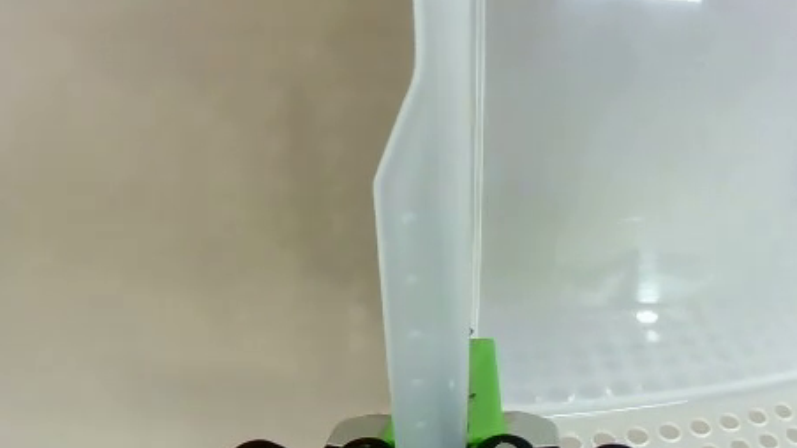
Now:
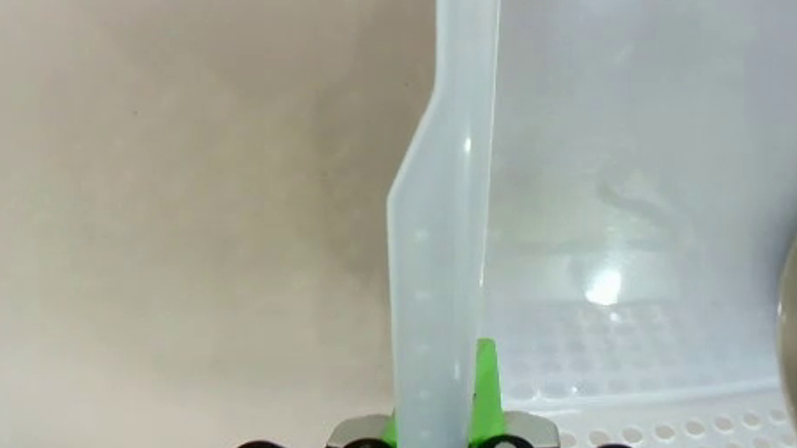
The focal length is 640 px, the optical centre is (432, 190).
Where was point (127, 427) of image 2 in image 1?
out of view
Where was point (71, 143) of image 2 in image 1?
[605, 171]
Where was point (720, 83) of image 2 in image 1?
out of view
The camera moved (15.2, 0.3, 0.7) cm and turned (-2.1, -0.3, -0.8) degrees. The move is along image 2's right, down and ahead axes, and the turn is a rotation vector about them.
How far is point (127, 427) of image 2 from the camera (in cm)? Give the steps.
In image 1: out of view, so can't triangulate
Depth ≈ 23.0 cm
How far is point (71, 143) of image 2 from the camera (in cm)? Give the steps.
In image 1: (605, 171)
Lens distortion: too large to triangulate
Depth ≈ 16.3 cm
